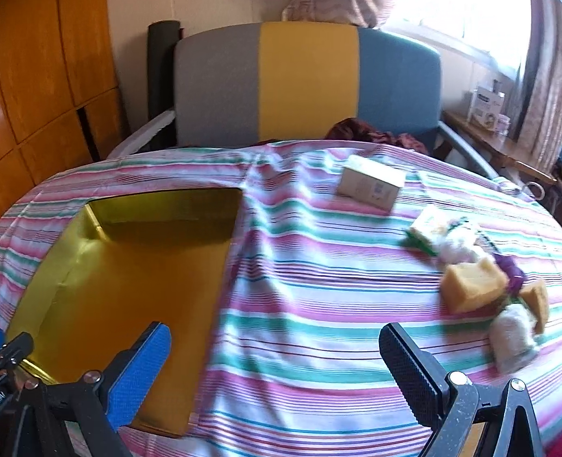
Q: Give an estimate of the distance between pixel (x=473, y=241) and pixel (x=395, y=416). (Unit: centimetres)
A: 25.6 cm.
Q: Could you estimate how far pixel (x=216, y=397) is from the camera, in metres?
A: 0.170 m.
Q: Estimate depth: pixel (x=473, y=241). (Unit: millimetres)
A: 274 mm.
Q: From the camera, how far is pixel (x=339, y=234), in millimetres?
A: 323 mm.
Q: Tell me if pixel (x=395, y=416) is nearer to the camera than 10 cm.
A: Nope.
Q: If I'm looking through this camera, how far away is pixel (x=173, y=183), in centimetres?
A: 41.5 cm.
